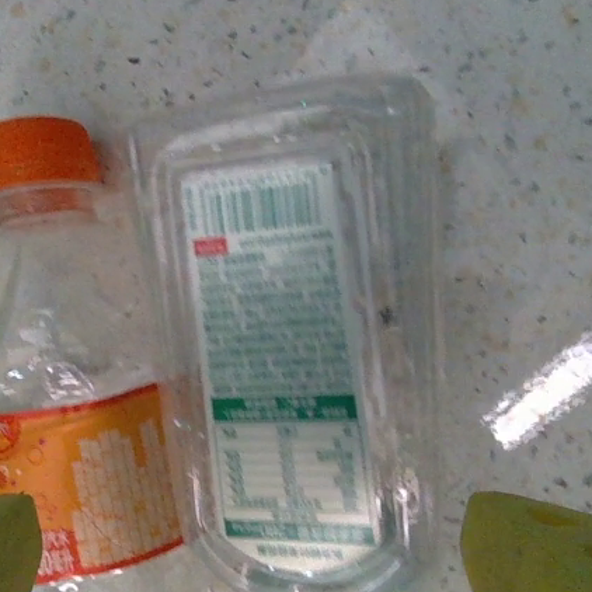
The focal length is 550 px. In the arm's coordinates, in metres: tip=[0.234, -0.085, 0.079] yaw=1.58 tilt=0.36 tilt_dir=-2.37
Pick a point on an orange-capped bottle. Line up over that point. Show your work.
Orange-capped bottle: at (56, 394)
Where the gripper would land: (264, 484)
Gap right in the image ≈ -0.050 m
Gap up in the image ≈ 0.010 m
Image right, in the arm's axes = (cos(yaw), sin(yaw)) = (cos(1.58), sin(1.58)) = (-0.009, 1.000)
Image up, in the arm's axes = (-sin(yaw), cos(yaw)) = (-1.000, -0.009)
Move = gap right * image right + gap up * image up = -0.050 * (-0.009, 1.000) + 0.010 * (-1.000, -0.009) = (-0.010, -0.050) m
Target = tip + move = (0.234, -0.085) + (-0.010, -0.050) = (0.224, -0.135) m
Distance to move = sqrt((-0.010)^2 + (-0.050)^2) = 0.051 m
Lined up before moving (within 0.02 m)? 0.051 >= 0.02, so no
